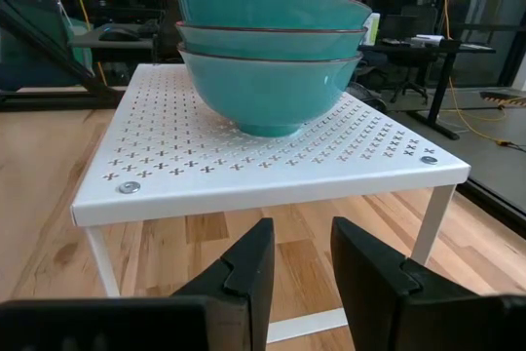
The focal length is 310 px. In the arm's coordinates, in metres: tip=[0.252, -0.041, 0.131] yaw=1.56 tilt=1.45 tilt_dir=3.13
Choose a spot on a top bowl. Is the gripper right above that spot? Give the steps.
Top bowl: pixel (251, 14)
Going straight down, the gripper lands: below the picture
Gap right in the picture ~ -0.026 m
Gap up in the picture ~ 0.084 m
Picture right, in the arm's axes = (cos(yaw), sin(yaw)) = (cos(1.56), sin(1.56)) = (0.011, 1.000)
Picture up, in the arm's axes = (-sin(yaw), cos(yaw)) = (-1.000, 0.011)
Move = gap right * picture right + gap up * picture up = -0.026 * (0.011, 1.000) + 0.084 * (-1.000, 0.011) = (-0.084, -0.025) m
Goal = tip + move = (0.252, -0.041) + (-0.084, -0.025) = (0.168, -0.066) m
Length of the move = sqrt((-0.084)**2 + (-0.025)**2) = 0.088 m
Lined up (within 0.02 m)? 0.088 >= 0.02, so no
